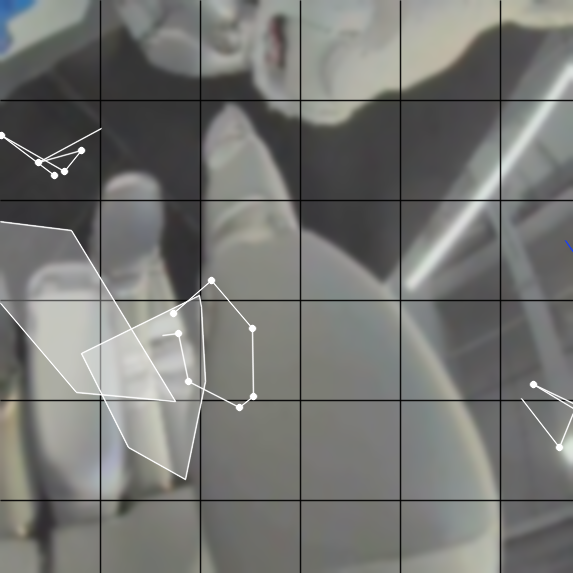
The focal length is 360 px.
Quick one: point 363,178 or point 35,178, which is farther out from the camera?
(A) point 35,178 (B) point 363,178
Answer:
(B)
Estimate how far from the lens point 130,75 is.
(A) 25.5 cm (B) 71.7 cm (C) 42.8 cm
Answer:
(B)
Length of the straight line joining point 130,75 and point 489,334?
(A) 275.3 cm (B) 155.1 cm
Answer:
(A)
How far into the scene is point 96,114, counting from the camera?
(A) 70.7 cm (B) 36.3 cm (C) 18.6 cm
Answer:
(A)
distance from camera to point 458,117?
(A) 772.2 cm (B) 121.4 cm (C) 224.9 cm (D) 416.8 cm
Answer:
(B)
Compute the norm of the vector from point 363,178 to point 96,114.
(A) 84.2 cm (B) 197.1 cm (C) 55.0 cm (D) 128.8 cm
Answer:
(A)
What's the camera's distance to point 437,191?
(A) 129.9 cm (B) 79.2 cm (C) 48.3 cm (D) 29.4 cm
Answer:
(A)
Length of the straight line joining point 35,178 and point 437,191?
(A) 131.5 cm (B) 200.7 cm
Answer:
(A)
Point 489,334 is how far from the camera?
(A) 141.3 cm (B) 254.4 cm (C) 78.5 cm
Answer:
(B)
